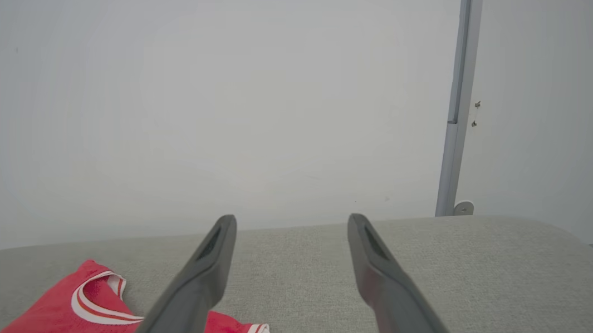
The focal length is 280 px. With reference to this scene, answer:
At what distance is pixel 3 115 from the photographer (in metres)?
0.512

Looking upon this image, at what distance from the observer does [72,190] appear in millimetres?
571

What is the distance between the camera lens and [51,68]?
48.1 cm

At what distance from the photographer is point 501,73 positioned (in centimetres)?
53.9

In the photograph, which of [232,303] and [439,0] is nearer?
[232,303]

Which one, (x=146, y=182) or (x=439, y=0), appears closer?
(x=439, y=0)

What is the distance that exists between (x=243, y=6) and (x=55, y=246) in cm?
53.5

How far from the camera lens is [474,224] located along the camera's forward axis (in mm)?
406

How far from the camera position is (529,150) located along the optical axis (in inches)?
23.52

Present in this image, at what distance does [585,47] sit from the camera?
1.719ft

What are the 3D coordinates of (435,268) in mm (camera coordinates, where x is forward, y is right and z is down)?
(324, 163, 119)

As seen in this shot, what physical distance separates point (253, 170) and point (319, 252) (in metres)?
0.240

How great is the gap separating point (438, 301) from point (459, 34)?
0.455 metres

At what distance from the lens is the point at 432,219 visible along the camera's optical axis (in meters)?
0.428

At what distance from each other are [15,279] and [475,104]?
2.829 feet

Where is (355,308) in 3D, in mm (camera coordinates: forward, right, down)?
(279, 60, 145)

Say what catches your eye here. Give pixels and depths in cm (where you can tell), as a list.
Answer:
- pale wall [209, 87]: 49.2 cm
- vertical grey strip [456, 103]

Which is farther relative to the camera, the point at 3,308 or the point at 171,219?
the point at 171,219
